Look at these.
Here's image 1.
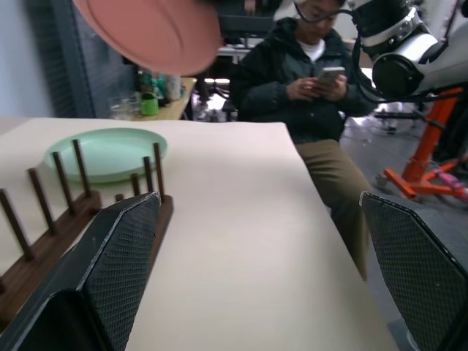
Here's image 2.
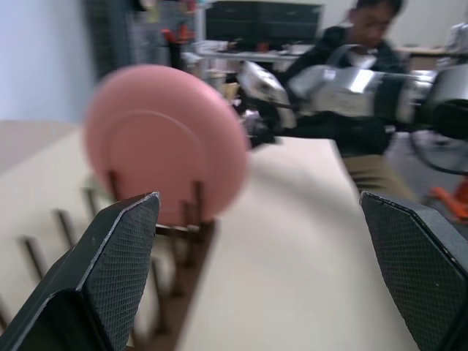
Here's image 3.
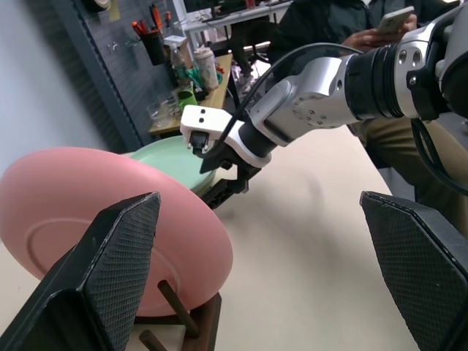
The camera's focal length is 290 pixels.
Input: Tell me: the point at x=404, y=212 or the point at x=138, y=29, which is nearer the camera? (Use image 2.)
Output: point at x=404, y=212
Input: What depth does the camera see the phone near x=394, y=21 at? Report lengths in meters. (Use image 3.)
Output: 0.81
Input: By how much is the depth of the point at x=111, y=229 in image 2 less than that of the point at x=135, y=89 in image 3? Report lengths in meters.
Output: 0.98
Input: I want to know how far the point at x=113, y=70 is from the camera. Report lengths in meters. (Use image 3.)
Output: 0.92
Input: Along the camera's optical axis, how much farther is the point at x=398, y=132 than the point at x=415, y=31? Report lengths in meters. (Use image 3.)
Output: 0.65
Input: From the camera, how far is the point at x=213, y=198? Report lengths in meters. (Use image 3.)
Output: 0.38
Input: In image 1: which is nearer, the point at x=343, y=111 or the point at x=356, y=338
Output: point at x=356, y=338
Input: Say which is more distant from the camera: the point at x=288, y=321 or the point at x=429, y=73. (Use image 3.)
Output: point at x=288, y=321
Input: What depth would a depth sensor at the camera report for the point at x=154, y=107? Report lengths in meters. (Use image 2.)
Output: 0.28
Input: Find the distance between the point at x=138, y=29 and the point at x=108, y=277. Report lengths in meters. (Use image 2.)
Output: 1.11
